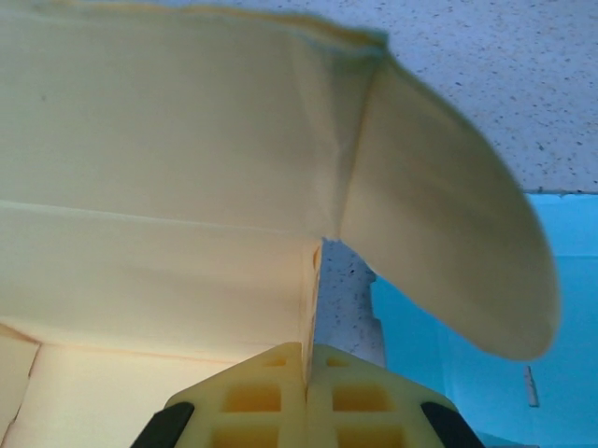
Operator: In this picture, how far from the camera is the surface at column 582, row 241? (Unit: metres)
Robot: 0.223 m
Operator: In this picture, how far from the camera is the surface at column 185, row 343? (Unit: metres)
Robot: 0.167 m
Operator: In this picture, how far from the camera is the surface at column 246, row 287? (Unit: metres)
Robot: 0.114 m
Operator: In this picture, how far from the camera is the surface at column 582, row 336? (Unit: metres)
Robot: 0.204 m
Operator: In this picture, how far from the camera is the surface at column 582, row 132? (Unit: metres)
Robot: 0.251 m
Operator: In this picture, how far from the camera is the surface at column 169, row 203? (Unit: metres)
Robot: 0.085 m
